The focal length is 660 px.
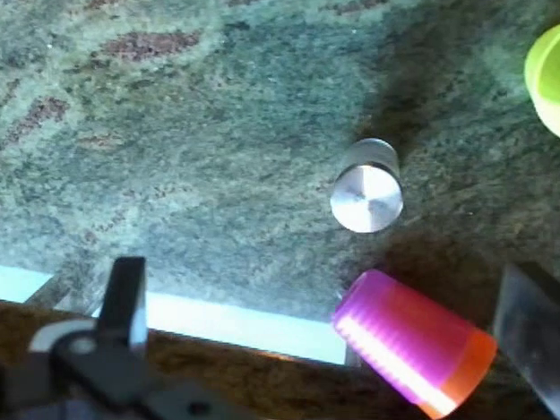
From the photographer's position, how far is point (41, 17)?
51.4 cm

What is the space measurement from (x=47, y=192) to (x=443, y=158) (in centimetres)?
33.1

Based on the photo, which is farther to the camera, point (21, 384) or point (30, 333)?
point (30, 333)

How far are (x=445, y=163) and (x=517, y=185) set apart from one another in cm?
5.3

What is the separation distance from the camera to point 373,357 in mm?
498

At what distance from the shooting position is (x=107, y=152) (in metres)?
0.543

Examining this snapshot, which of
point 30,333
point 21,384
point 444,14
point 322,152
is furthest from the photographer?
point 30,333

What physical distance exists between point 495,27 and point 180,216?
10.88 inches

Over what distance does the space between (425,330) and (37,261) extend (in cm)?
34.4

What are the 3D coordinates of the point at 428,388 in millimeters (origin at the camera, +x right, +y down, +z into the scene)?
(104, 127, 482)

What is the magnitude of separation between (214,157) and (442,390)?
24.3 cm

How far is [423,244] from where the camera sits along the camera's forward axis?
53.1cm

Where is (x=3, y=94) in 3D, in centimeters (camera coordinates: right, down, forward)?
(-23.7, -9.9, 54.0)

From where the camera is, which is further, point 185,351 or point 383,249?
point 185,351

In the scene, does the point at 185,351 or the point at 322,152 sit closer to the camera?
the point at 322,152

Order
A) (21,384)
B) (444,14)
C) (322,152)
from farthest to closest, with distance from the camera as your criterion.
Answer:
(322,152), (444,14), (21,384)

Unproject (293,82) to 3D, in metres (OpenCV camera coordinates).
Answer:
(0.009, -0.097, 0.505)

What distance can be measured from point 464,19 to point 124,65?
0.837 feet

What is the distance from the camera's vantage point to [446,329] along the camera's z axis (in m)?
0.487

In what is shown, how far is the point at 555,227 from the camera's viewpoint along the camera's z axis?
51.3 cm

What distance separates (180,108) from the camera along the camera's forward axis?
20.58 inches

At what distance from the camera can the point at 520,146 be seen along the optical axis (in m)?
0.499

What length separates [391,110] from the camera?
0.503 m
